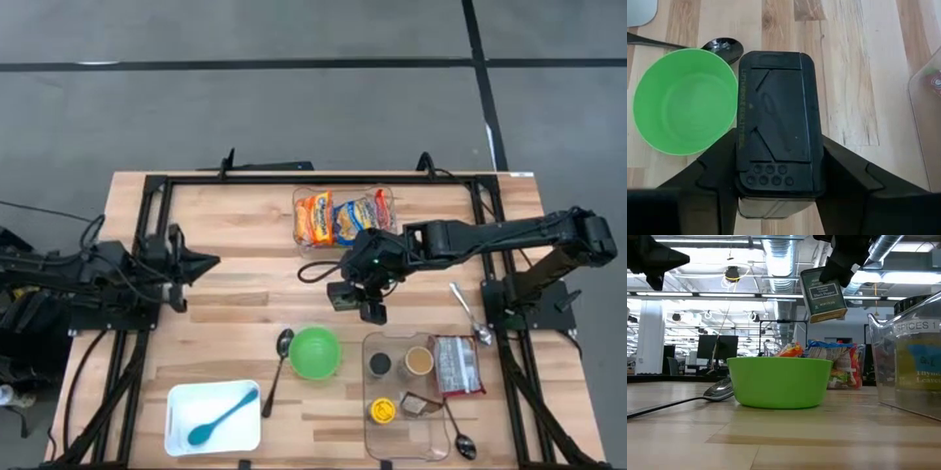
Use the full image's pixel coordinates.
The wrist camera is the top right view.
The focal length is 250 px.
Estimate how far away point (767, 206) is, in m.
0.088
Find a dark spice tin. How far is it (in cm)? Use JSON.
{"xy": [777, 115], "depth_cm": 8.7}
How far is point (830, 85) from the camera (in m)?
0.299
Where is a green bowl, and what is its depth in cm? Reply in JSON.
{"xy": [684, 102], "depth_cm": 31.1}
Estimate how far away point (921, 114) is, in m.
0.276
